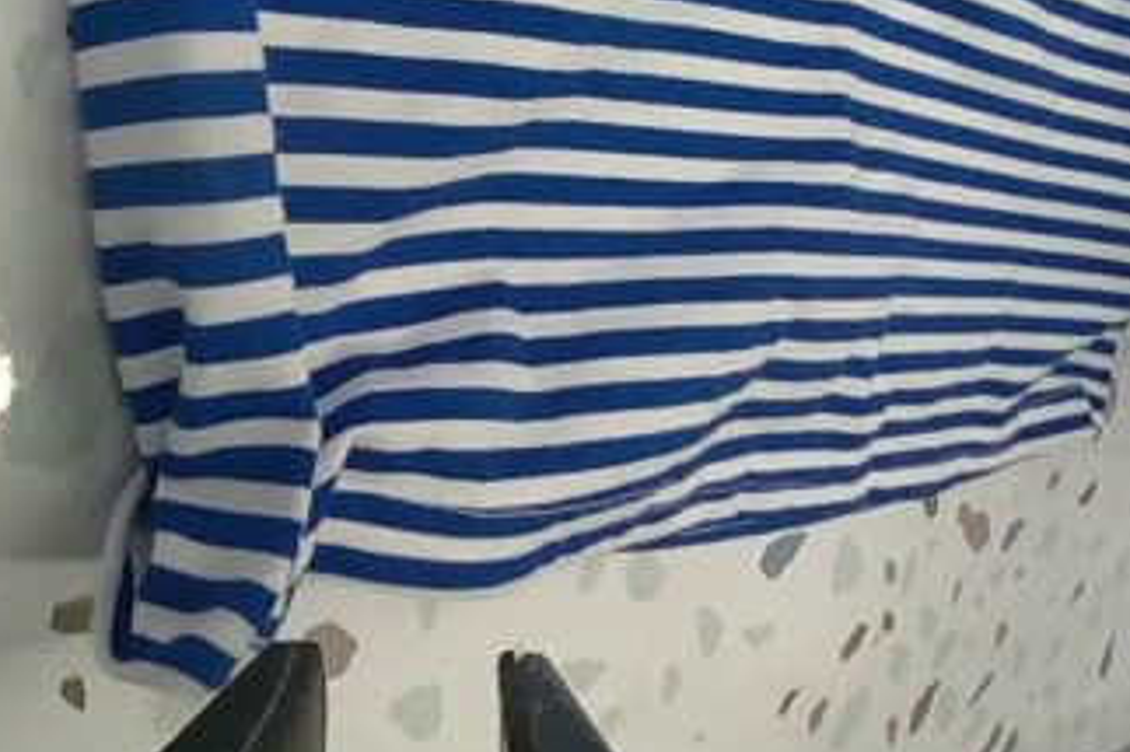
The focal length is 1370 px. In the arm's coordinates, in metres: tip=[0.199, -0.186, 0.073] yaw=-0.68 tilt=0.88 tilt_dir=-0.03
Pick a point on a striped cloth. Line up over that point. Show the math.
Striped cloth: at (669, 50)
Where the gripper would land: (90, 497)
Offset right in the image ≈ 0.122 m
Offset up in the image ≈ 0.055 m
Image right, in the arm's axes = (cos(yaw), sin(yaw)) = (cos(-0.68), sin(-0.68)) = (0.778, -0.629)
Image up, in the arm's axes = (-sin(yaw), cos(yaw)) = (0.629, 0.778)
Move = offset right × image right + offset up × image up = 0.122 × (0.778, -0.629) + 0.055 × (0.629, 0.778) = (0.130, -0.034) m
Target = tip + move = (0.199, -0.186) + (0.130, -0.034) = (0.329, -0.220) m
Length of the move = √(0.130² + (-0.034)²) = 0.134 m
Lined up before moving (within 0.02 m)? 0.134 ≥ 0.02, so no
